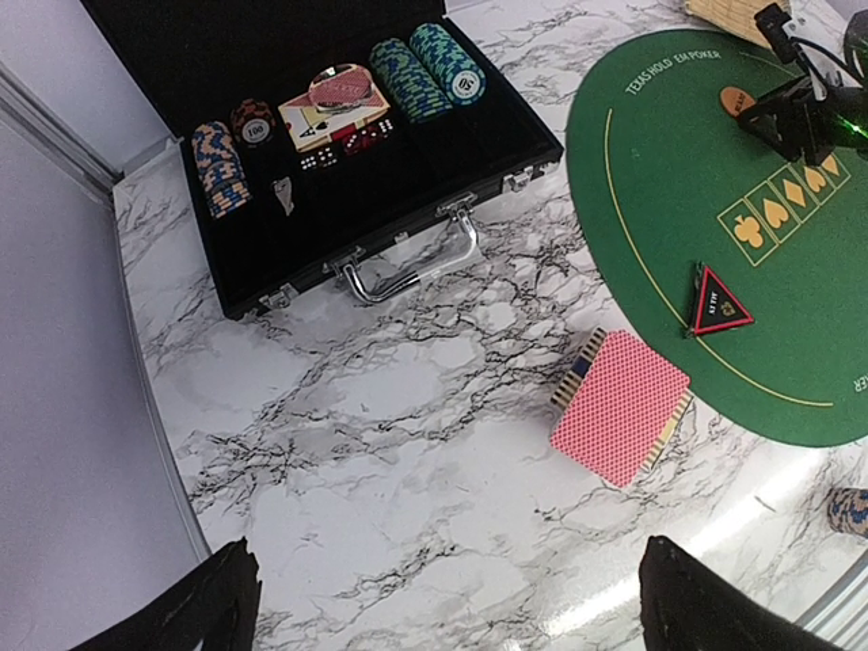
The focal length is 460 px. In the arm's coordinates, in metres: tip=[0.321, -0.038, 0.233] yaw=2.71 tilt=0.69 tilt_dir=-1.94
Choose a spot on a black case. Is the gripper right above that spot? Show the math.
Black case: pixel (200, 54)
Where the gripper would land: (463, 489)
Offset right in the picture ≈ -0.212 m
Offset up in the picture ≈ 0.337 m
Picture right, in the arm's axes = (cos(yaw), sin(yaw)) = (cos(2.71), sin(2.71)) = (-0.908, 0.418)
Picture up, in the arm's axes = (-sin(yaw), cos(yaw)) = (-0.418, -0.908)
Move = offset right × picture right + offset up × picture up = -0.212 × (-0.908, 0.418) + 0.337 × (-0.418, -0.908) = (0.052, -0.395) m
Goal = tip + move = (0.321, -0.038) + (0.052, -0.395) = (0.373, -0.433) m
Distance to move = √(0.052² + (-0.395)²) = 0.398 m
Lined up (within 0.02 m)? 0.398 ≥ 0.02, so no
